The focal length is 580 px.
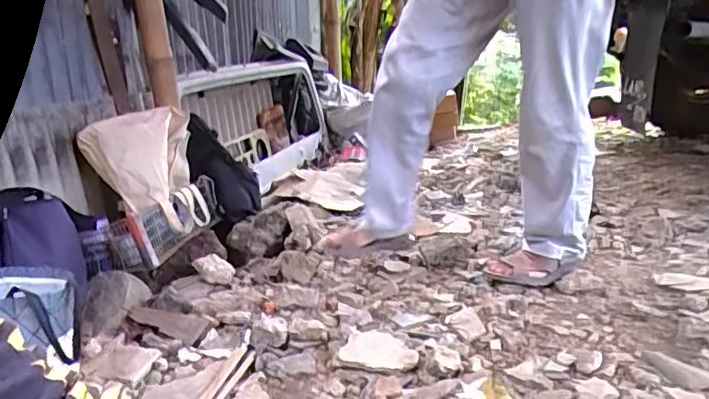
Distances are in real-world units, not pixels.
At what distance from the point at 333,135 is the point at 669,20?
1521 millimetres

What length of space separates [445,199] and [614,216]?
57.3 cm

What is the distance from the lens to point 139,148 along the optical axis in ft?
4.659

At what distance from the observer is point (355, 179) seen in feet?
7.856

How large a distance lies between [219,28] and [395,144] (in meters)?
1.142

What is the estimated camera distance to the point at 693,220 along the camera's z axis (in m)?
1.758

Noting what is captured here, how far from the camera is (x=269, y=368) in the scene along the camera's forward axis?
1.145 m

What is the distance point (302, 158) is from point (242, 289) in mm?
1072

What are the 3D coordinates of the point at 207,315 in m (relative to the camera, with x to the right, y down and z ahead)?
(-0.327, 0.259, 1.302)

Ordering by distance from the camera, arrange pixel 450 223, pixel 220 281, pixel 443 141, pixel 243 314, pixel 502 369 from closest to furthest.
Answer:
pixel 502 369, pixel 243 314, pixel 220 281, pixel 450 223, pixel 443 141

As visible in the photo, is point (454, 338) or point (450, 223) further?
point (450, 223)

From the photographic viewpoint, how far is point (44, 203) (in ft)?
4.246

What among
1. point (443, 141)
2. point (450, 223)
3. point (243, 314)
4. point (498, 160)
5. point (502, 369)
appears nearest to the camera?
point (502, 369)

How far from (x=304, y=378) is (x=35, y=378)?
922 millimetres

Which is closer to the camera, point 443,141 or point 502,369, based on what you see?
point 502,369

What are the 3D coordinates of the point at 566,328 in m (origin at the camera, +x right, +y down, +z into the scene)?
(0.458, 0.278, 1.259)

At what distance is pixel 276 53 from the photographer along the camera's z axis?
247.9 centimetres

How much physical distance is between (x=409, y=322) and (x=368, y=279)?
10.30 inches

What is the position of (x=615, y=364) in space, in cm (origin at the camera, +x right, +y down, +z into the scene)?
(49.9, 31.6, 111.7)

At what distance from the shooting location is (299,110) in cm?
273.8

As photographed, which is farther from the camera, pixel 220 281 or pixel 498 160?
pixel 498 160

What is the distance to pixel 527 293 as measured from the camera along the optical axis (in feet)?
4.581

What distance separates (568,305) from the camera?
1.346 m
